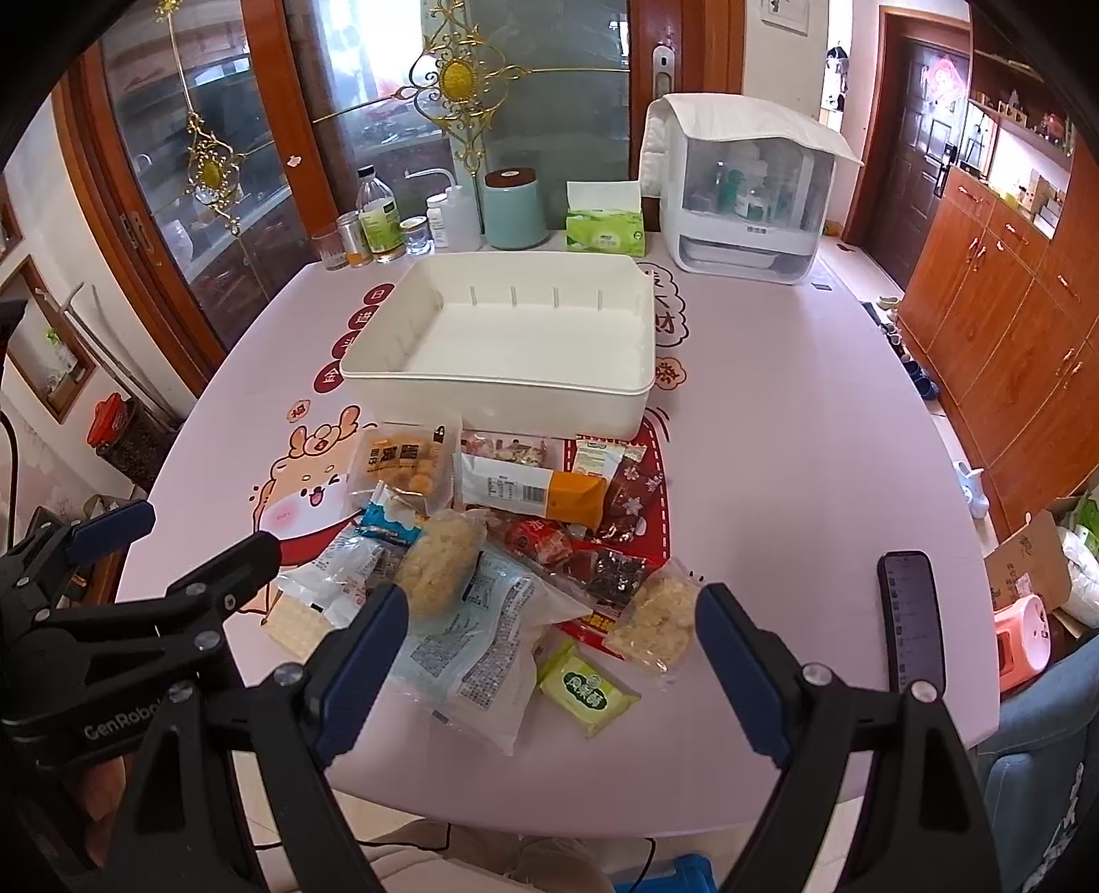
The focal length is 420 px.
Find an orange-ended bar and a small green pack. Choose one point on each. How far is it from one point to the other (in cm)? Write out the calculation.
Orange-ended bar: pixel (533, 490), depth ≈ 33.1 cm
Small green pack: pixel (588, 691), depth ≈ 27.6 cm
Difference in the image plane ≈ 15.1 cm
Depth difference = 33.1 - 27.6 = 5.5 cm
Total distance = √(difference in the image plane² + depth difference²) = √(15.1² + 5.5²) = 16.1 cm
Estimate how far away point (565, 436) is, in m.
0.41
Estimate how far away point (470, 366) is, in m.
0.49
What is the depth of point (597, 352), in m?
0.49
